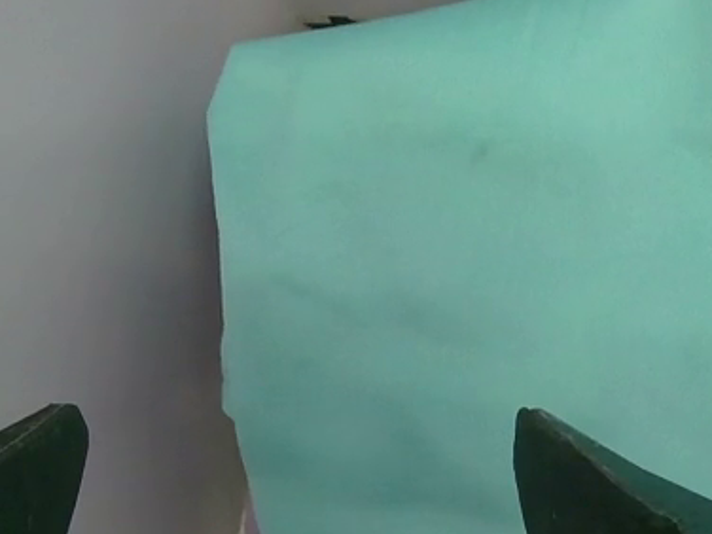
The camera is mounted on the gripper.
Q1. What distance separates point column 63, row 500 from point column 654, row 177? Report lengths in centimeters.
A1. 18.6 centimeters.

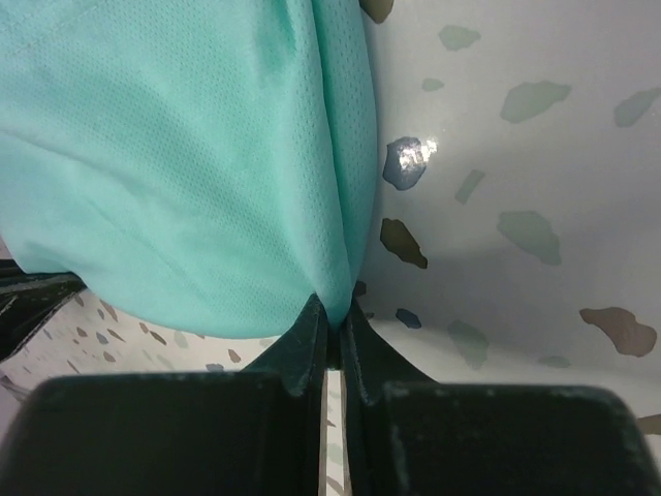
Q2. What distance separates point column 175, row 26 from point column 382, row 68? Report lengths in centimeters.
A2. 6.1 centimeters.

